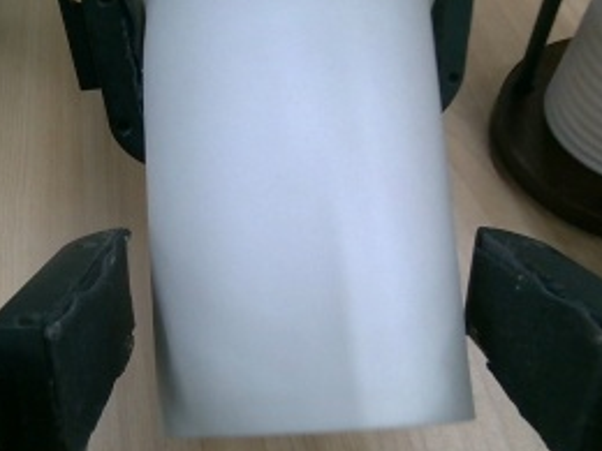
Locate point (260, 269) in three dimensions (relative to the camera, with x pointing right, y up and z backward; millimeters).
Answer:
(-7, -7, -82)

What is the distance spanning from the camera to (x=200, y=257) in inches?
3.62

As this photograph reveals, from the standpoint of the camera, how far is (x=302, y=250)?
75 millimetres

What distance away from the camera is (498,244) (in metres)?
0.090

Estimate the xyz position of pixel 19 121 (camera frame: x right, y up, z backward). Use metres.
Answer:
(-0.146, 0.054, -0.249)

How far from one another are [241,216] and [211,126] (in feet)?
0.061

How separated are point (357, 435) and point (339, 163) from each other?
120 mm

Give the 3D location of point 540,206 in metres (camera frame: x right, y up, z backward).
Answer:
(0.095, 0.007, -0.210)

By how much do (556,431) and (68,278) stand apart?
76 millimetres

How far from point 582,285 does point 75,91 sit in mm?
256

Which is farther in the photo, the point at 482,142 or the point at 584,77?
the point at 482,142

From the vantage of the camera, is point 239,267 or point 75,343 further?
point 239,267

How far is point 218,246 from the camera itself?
91 mm

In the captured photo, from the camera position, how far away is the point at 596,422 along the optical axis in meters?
0.070

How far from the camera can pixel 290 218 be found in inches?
2.96

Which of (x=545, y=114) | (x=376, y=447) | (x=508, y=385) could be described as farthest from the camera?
(x=545, y=114)

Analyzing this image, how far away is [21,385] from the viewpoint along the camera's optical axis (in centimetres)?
6.3

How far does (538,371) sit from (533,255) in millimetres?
19

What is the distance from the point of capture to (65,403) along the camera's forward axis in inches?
2.60

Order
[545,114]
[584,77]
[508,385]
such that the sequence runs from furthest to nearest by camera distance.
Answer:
[545,114] → [584,77] → [508,385]

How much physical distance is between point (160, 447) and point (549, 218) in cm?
17.0

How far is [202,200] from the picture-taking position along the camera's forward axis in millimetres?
92

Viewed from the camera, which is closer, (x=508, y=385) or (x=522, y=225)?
(x=508, y=385)
